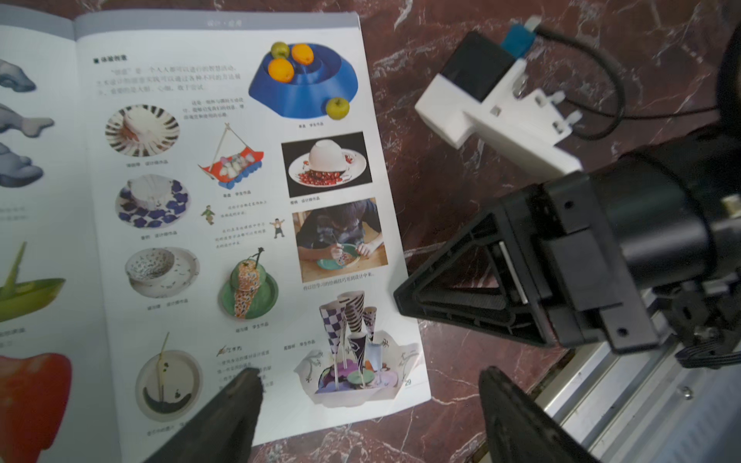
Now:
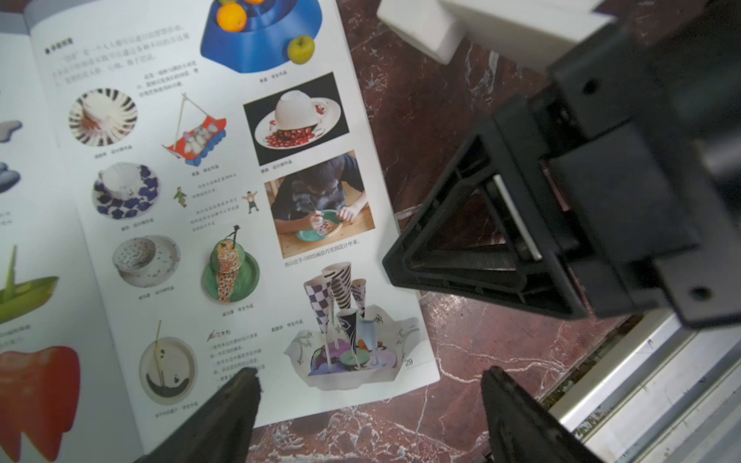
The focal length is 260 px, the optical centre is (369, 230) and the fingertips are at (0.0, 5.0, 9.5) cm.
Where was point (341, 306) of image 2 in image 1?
[353, 330]
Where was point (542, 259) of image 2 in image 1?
[528, 303]
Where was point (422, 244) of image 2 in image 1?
[429, 282]
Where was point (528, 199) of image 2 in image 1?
[522, 261]
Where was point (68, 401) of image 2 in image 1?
[53, 414]
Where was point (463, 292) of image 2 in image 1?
[462, 324]
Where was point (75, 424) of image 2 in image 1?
[55, 442]
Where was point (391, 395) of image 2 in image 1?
[383, 414]
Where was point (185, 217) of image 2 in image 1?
[211, 234]
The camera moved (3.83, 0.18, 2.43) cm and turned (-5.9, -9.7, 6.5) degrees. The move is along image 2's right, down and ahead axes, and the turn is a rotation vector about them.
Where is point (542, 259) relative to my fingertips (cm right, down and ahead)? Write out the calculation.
Match in image 1: (528, 303)
Lens distortion: small
Without the rotation = (528, 303) rotated by (5.9, 9.7, -6.5) degrees = (599, 260)
Parallax in x = 599 - 542 = 57 px
Pixels from centre = 599 - 369 = 230 px
Depth = (focal length * move right - pixels from centre * move ahead) / parallax = (260 * 3.83 - 230 * 2.43) / 57 = (995.8 - 558.9) / 57 = 436.9 / 57 = 7.7 cm
Right of the camera = (x - centre x) * depth / focal length = (542 - 369) * 7.7 / 260 = 5.1 cm
Down from the camera = (y - centre y) * depth / focal length = (259 - 230) * 7.7 / 260 = 0.9 cm
Offset = (right, down, depth) - fingertips = (5.1, 0.9, 7.7) - (0.0, 5.0, 9.5) = (5.1, -4.1, -1.8) cm
If I closed now, would that point be between the fingertips? no
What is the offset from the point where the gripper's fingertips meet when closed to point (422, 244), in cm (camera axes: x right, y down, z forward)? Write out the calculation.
Match in image 1: (429, 282)
Lens distortion: small
Without the rotation = (429, 282) rotated by (5.9, 9.7, -6.5) degrees = (481, 247)
Parallax in x = 481 - 422 = 59 px
Pixels from centre = 481 - 369 = 112 px
Depth = (focal length * move right - pixels from centre * move ahead) / parallax = (260 * 3.83 - 112 * 2.43) / 59 = (995.8 - 272.16) / 59 = 723.64 / 59 = 12.3 cm
Right of the camera = (x - centre x) * depth / focal length = (422 - 369) * 12.3 / 260 = 2.5 cm
Down from the camera = (y - centre y) * depth / focal length = (244 - 230) * 12.3 / 260 = 0.7 cm
Offset = (right, down, depth) - fingertips = (2.5, 0.7, 12.3) - (0.0, 5.0, 9.5) = (2.5, -4.3, 2.8) cm
If I closed now, would that point be between the fingertips? no
